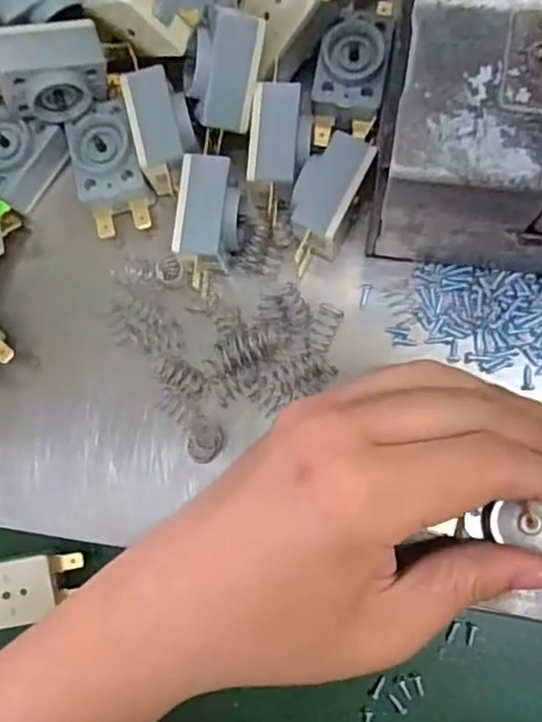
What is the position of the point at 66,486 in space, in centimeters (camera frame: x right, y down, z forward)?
(-8.2, 5.1, 25.2)

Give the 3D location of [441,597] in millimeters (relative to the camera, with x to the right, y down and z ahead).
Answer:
(51, 71, 185)

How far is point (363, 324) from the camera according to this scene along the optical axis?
250mm

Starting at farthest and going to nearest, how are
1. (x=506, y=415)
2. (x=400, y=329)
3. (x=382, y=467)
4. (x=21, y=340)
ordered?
(x=21, y=340) → (x=400, y=329) → (x=506, y=415) → (x=382, y=467)

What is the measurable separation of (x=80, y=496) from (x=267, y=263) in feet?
0.390

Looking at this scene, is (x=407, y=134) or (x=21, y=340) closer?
(x=407, y=134)

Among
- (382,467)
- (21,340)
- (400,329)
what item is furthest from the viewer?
(21,340)

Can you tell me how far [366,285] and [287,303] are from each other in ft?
0.104

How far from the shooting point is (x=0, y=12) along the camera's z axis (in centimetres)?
23.0

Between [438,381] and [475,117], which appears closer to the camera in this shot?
[475,117]

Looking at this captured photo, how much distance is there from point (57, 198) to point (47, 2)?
0.220 ft

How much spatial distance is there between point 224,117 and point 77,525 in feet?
0.545

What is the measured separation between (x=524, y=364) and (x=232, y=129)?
5.49 inches

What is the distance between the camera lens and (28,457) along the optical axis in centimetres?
25.7

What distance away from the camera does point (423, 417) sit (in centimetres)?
17.8

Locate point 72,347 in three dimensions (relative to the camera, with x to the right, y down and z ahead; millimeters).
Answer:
(-81, -5, 263)

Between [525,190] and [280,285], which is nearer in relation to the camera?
[525,190]

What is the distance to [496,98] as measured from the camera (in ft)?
0.575

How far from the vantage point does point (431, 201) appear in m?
0.192

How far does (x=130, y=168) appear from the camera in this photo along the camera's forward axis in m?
0.251

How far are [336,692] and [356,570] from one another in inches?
4.46

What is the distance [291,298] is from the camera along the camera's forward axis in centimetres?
24.8

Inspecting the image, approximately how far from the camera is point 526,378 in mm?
240
